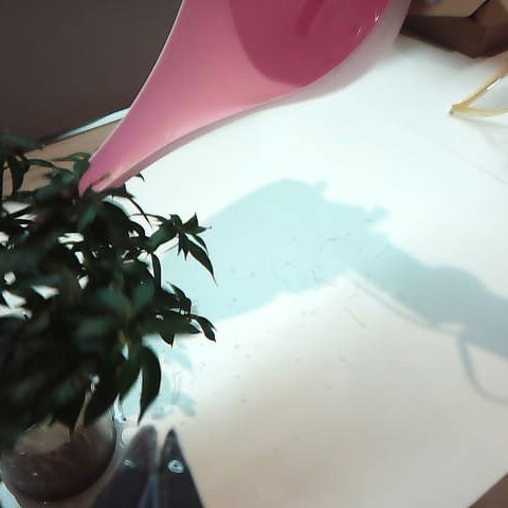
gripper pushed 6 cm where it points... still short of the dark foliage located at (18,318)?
Yep
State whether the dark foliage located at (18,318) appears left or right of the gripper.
Left
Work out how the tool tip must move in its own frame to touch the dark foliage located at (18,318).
Left by 7.5 cm, down by 4.8 cm, forward by 10.8 cm
